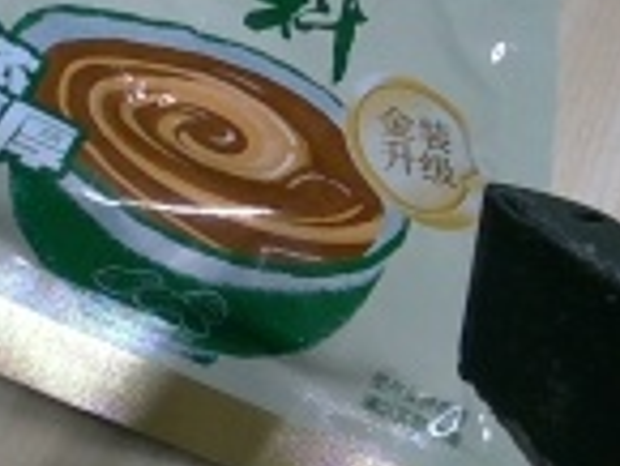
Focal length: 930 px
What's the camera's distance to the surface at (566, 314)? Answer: about 8.8 cm
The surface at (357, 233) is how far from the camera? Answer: about 15.4 cm
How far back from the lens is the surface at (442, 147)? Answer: about 17.3 cm
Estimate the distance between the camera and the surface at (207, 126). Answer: about 14.9 cm
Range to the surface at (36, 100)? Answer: about 13.3 cm
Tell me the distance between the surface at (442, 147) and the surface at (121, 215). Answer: about 6.5 cm
